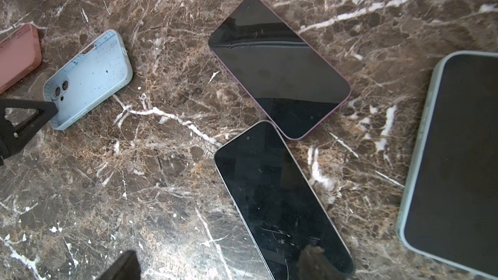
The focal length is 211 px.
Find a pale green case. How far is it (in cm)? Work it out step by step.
Location: (467, 163)
Endpoints: (458, 51), (458, 267)
Size in the image = 267 - 51 = 216 px
Physical size ≈ 15.3 cm
Depth = focal length × physical size / size in the image = 211 × 15.3 / 216 = 14.9 cm
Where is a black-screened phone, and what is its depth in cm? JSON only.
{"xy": [281, 202], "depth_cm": 19.4}
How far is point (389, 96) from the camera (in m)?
0.184
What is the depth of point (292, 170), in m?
0.193
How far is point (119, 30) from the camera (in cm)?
29.0
